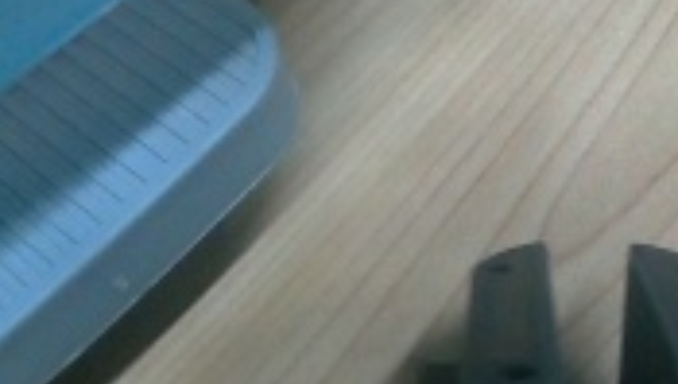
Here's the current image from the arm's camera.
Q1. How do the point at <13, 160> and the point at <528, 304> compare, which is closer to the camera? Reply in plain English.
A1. The point at <528, 304> is in front.

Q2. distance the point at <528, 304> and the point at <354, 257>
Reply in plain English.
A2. Best guess: 4.3 centimeters.

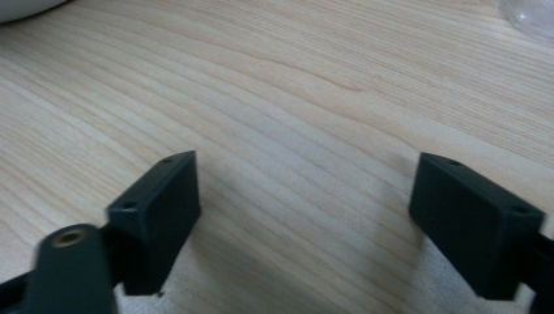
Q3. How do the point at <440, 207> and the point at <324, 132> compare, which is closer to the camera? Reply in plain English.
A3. The point at <440, 207> is in front.

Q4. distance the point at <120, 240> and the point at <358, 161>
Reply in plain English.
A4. Best guess: 8.5 centimeters.

